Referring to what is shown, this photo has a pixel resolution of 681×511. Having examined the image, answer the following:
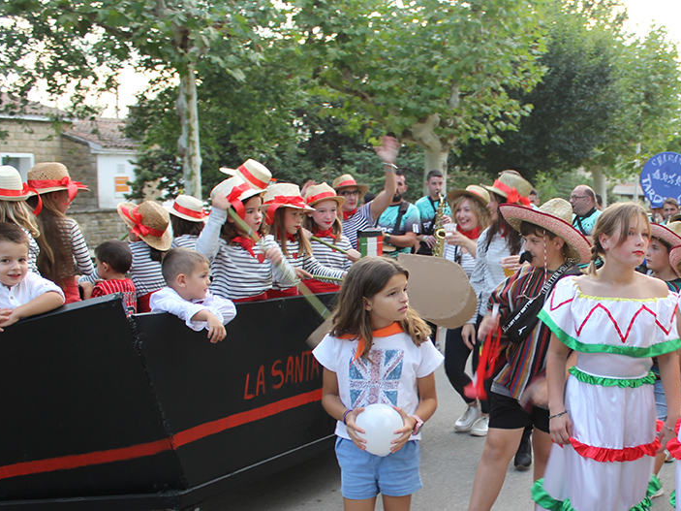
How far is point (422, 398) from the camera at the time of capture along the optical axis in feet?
9.29

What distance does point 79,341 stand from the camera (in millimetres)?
2900

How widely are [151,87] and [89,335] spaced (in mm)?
8979

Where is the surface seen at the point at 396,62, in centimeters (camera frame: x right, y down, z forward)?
(101, -345, 1245)

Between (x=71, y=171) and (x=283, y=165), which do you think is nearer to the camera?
(x=283, y=165)

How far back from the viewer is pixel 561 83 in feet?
65.3

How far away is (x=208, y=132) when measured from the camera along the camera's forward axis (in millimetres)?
12419

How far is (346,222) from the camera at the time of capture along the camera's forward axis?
23.6ft

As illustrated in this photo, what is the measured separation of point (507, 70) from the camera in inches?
477

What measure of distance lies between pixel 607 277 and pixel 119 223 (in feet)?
66.4

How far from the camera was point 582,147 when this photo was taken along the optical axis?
2043 centimetres

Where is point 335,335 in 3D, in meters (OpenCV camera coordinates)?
(-0.02, 0.32, 2.80)

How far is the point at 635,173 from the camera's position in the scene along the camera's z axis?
26259 millimetres

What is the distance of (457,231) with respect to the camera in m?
5.45

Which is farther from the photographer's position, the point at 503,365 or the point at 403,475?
the point at 503,365

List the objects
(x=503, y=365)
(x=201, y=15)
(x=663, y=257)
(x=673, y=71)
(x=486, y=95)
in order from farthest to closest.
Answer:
(x=673, y=71), (x=486, y=95), (x=201, y=15), (x=663, y=257), (x=503, y=365)

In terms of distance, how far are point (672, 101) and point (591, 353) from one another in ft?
83.4

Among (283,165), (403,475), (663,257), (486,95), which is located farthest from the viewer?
(283,165)

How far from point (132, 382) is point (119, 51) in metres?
7.38

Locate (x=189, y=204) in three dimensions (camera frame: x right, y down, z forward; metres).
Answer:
(-1.10, -0.37, 5.17)

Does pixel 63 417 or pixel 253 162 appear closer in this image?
pixel 63 417

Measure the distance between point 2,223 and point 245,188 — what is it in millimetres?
1336

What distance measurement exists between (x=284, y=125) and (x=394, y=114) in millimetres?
2112
